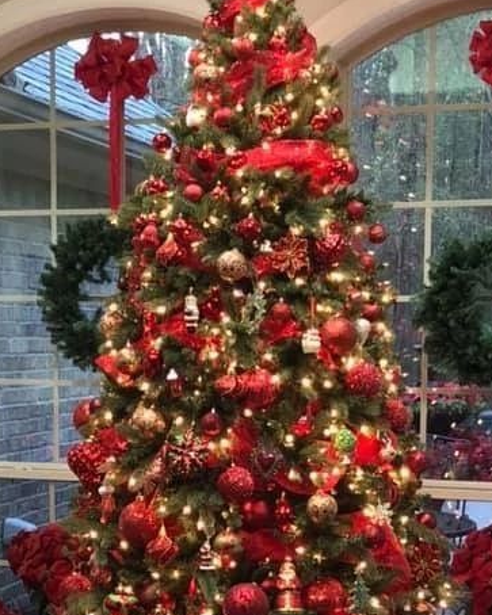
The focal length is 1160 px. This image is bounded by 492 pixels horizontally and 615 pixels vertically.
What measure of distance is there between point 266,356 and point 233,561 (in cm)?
52

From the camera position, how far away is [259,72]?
10.3 ft

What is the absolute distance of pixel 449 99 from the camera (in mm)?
4074

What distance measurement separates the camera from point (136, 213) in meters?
3.24

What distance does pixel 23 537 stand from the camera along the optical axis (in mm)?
4125

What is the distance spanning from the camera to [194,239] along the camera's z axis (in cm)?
304

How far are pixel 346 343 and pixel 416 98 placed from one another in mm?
1425

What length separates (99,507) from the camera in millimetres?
3151

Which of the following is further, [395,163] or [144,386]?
[395,163]

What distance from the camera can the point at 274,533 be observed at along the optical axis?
9.62ft

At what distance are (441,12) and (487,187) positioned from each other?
1.99 feet

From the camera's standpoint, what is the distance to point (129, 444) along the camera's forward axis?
305 centimetres

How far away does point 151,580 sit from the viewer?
2964 millimetres

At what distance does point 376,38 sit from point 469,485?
61.4 inches

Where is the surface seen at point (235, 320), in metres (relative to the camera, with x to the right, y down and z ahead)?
(-0.03, 0.03, 3.00)

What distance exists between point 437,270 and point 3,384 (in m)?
1.71

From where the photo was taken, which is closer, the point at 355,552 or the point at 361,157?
the point at 355,552

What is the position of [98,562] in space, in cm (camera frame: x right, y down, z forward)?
(-39, 68, 305)

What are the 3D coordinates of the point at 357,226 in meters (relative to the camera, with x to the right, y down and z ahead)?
(0.30, -0.22, 3.20)

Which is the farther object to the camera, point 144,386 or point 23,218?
point 23,218

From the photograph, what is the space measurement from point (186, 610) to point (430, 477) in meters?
1.36
